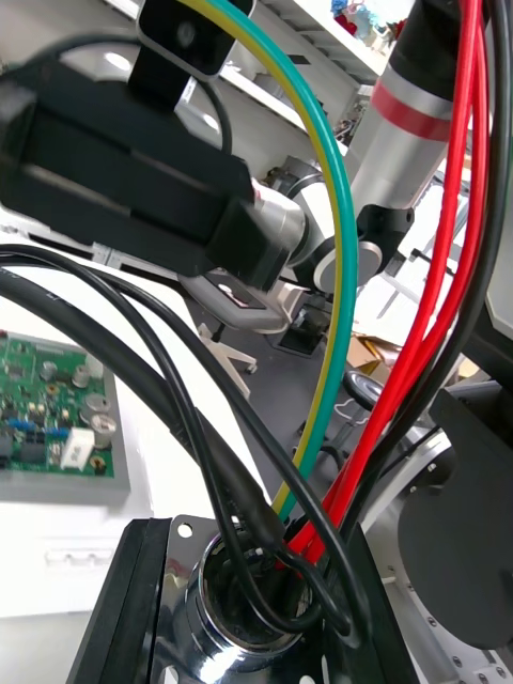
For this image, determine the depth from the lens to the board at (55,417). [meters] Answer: 0.292 m
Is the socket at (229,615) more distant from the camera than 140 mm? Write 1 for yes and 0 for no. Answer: 0
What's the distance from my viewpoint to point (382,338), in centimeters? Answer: 321.6 cm
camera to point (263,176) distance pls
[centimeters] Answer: 301.7 cm
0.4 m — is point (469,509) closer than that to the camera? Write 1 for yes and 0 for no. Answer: 1
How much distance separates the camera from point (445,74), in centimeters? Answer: 33.2 cm
